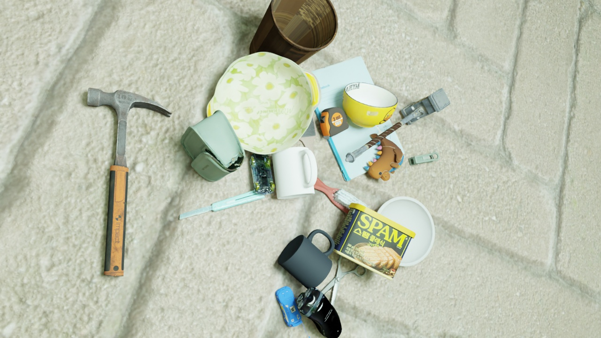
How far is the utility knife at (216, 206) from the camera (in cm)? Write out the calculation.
Opposite edges: (178, 218), (264, 195)
Physical size across the view ≈ 16.6 cm
Apparent size = √((264 - 178)² + (218 - 195)²) = 89 px
Focal length ≈ 430 px
Distance from the camera = focal length × physical size / apparent size = 430 × 16.6 / 89 = 80.2 cm
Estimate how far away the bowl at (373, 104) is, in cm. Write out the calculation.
Opposite edges: (342, 102), (397, 102)
Physical size across the view ≈ 11.9 cm
Apparent size = 397 - 342 = 55 px
Distance from the camera = focal length × physical size / apparent size = 430 × 11.9 / 55 = 93.0 cm
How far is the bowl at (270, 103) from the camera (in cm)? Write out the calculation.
Opposite edges: (299, 66), (242, 148)
Physical size across the view ≈ 19.2 cm
Apparent size = √((299 - 242)² + (148 - 66)²) = 100 px
Distance from the camera = focal length × physical size / apparent size = 430 × 19.2 / 100 = 82.6 cm
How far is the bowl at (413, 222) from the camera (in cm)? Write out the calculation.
Opposite edges: (394, 197), (421, 261)
Physical size across the view ≈ 15.2 cm
Apparent size = √((421 - 394)² + (261 - 197)²) = 69 px
Distance from the camera = focal length × physical size / apparent size = 430 × 15.2 / 69 = 94.7 cm
